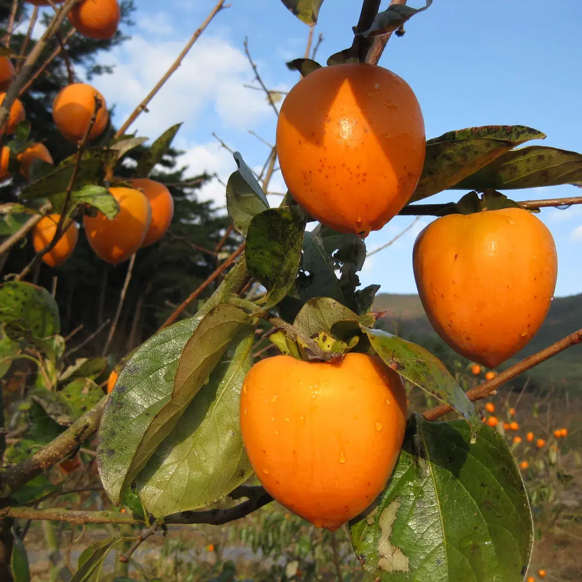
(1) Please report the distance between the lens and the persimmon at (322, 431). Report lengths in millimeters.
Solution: About 348 millimeters.
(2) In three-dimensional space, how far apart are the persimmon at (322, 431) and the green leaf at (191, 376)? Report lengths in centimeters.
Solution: roughly 6.7 centimeters
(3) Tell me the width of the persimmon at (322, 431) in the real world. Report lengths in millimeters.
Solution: 68 millimeters or so.
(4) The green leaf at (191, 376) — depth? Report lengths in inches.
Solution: I'd estimate 14.9 inches.
